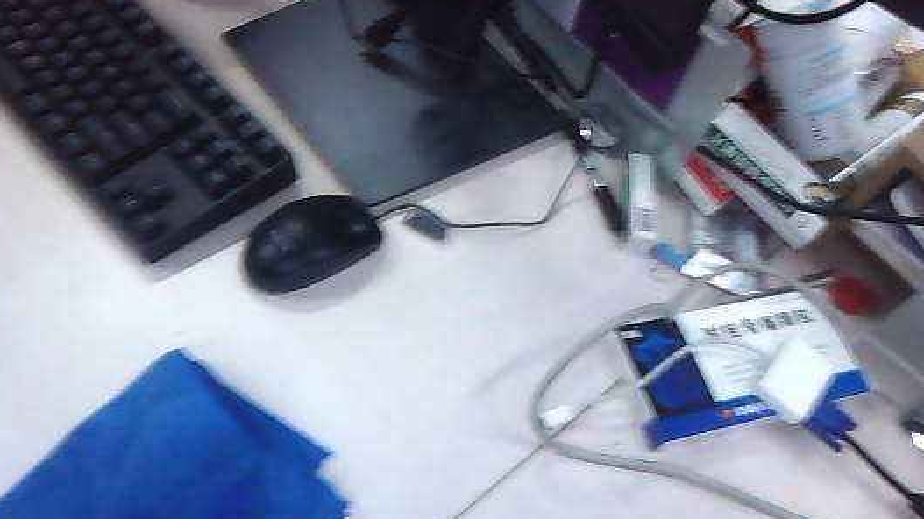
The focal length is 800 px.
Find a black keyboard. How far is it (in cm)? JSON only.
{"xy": [95, 71], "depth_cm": 62.3}
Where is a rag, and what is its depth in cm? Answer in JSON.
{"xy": [165, 512], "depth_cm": 44.9}
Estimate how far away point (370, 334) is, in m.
0.594
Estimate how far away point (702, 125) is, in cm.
64.6
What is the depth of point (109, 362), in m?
0.543
